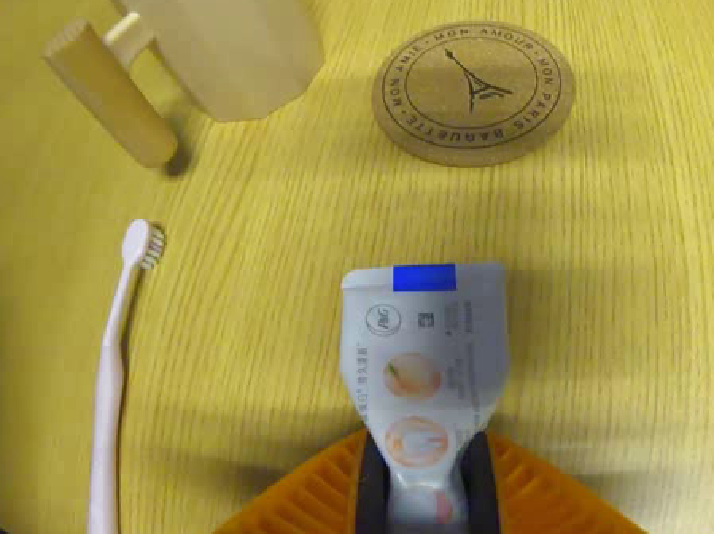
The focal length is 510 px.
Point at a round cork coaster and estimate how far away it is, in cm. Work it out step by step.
Pixel: (473, 92)
Opposite edges: (372, 94), (573, 94)
Size in pixels = 573 - 372 = 201 px
Real size ≈ 9.5 cm
Depth = focal length × real size / size in pixels = 510 × 9.5 / 201 = 24.1 cm
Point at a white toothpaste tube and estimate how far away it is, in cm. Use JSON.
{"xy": [423, 312], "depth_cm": 13.6}
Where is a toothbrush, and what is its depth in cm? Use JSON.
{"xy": [140, 240], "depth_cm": 21.4}
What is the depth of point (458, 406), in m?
0.12
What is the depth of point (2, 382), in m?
0.20
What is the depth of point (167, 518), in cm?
15.9
